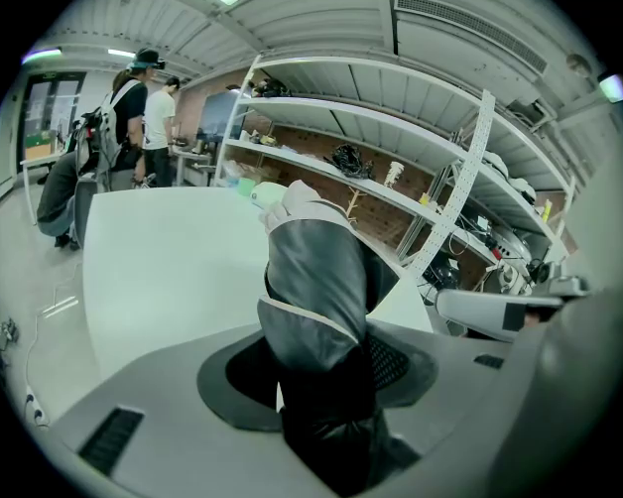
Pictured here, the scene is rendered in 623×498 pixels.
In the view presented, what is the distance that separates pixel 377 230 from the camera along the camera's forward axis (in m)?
1.47

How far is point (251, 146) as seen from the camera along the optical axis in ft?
3.51

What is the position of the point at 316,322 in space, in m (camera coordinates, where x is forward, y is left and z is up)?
(0.064, -0.002, -0.034)

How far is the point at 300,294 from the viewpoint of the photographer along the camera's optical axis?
0.08 meters

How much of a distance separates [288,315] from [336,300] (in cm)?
2.5

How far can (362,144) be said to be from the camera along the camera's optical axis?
124.3cm

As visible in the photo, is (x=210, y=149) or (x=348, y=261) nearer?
(x=348, y=261)

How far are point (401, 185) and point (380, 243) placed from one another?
61.5 centimetres

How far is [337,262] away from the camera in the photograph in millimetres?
83

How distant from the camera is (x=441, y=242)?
2.366 ft

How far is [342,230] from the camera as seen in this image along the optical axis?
0.314 feet

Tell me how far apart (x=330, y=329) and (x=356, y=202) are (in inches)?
62.31

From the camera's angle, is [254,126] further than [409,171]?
Yes

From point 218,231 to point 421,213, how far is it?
0.96 m

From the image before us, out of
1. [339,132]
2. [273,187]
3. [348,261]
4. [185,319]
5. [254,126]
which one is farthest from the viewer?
[254,126]

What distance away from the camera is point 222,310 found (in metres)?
0.15

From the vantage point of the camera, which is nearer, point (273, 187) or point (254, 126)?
point (273, 187)

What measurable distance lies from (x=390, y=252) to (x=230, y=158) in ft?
8.31

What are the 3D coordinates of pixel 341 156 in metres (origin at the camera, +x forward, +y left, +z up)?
(0.841, -0.188, 0.585)

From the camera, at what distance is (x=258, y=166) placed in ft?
5.78

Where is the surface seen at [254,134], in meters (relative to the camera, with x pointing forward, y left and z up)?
(1.242, 0.582, 1.156)

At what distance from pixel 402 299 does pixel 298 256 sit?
328mm

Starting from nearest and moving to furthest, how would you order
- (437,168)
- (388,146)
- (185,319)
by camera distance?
1. (185,319)
2. (437,168)
3. (388,146)
